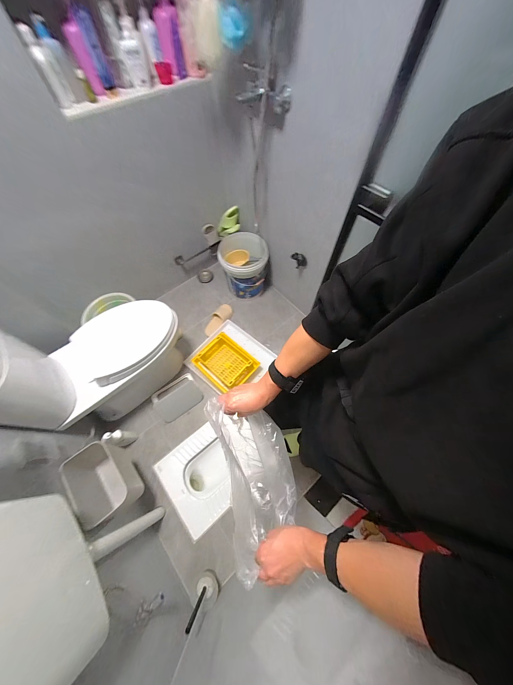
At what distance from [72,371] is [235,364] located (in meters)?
0.772

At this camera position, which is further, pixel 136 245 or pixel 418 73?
pixel 136 245

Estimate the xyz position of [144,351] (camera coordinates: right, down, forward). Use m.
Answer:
(-0.544, 0.045, 1.079)

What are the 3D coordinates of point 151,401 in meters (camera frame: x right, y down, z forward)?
(-0.607, 0.340, 1.280)

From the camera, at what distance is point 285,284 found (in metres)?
1.457

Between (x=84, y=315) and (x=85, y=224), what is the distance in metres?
0.512

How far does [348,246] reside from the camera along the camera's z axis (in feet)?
2.539

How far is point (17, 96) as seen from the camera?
0.739m

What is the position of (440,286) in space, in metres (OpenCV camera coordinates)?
(0.177, -0.054, 0.212)

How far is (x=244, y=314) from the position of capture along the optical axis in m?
1.499

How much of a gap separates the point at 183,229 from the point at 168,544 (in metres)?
1.665

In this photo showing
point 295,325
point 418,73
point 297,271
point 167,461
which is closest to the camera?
point 418,73

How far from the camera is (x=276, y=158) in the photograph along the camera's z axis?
1.094 m

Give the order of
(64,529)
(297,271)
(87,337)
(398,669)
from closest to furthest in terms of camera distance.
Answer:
(398,669), (64,529), (87,337), (297,271)

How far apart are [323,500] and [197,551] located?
607 mm

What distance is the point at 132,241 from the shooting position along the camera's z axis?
1356 mm

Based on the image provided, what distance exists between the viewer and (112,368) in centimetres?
103.3

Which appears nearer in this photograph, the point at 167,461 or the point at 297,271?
the point at 167,461

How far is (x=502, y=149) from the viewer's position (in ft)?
0.537

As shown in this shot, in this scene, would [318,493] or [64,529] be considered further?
[318,493]

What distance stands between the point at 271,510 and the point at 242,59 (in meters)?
1.378

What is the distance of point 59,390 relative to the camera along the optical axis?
35.78 inches

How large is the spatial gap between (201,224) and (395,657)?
1.675m
